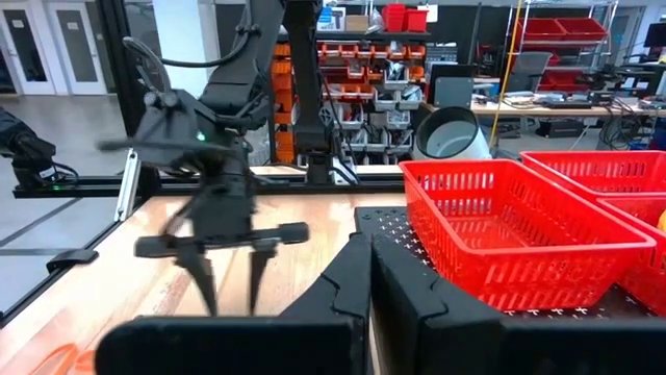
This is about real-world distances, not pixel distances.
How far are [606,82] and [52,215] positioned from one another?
14.053ft

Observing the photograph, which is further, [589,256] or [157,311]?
[157,311]

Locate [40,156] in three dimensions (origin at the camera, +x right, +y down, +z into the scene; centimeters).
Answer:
(-60.8, -6.7, 68.9)

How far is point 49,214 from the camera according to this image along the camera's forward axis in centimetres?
231.4

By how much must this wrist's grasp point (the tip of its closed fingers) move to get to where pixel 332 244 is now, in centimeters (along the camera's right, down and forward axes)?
(-1.4, 6.9, 43.3)

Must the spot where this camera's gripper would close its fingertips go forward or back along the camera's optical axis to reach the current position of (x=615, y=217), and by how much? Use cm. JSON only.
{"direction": "forward", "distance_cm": 10.2}

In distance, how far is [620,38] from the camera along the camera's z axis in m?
3.973

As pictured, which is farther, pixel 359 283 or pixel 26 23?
pixel 26 23

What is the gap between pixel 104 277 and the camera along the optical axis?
0.461 m

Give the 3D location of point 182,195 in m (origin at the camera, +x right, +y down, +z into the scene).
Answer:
(-0.322, 0.013, 0.714)

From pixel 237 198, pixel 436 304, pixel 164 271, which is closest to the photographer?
pixel 436 304

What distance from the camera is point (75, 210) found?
8.087ft

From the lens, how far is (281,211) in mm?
646

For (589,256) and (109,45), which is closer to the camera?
(589,256)

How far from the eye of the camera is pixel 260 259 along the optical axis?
368 mm

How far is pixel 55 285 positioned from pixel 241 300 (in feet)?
0.840

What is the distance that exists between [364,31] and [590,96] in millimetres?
1645

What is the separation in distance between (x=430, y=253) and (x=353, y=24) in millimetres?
2101

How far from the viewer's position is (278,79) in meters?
2.529

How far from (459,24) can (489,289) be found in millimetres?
4493

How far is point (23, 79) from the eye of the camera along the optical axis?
15.642 feet

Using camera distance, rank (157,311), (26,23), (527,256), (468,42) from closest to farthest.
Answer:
(527,256)
(157,311)
(468,42)
(26,23)

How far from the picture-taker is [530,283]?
19.5 cm

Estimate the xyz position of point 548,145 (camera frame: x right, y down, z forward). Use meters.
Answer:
(2.221, -0.456, 3.469)

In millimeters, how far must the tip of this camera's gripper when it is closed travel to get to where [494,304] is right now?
141

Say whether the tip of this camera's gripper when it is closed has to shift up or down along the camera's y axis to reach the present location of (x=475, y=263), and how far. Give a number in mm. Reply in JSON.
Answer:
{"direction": "down", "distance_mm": 21}

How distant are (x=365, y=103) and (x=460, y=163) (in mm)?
2022
